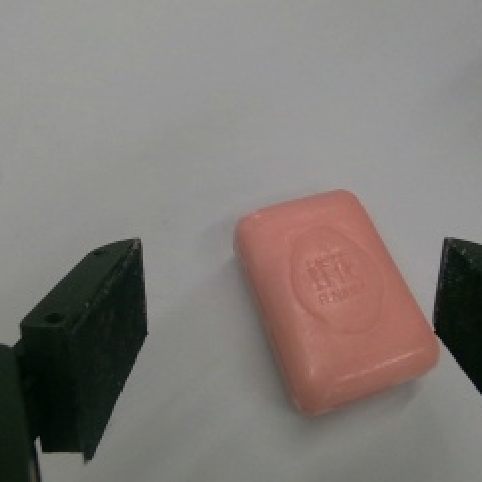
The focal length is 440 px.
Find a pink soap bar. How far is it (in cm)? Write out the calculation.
Location: (352, 340)
Opposite edges: (299, 199), (372, 392)
Size in pixels = √((372 - 299)² + (392 - 199)²) = 206 px
Real size ≈ 7.4 cm
Depth = focal length × real size / size in pixels = 440 × 7.4 / 206 = 15.8 cm
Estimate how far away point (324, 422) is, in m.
0.16
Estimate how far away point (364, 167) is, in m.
0.22
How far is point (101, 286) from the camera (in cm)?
7.8
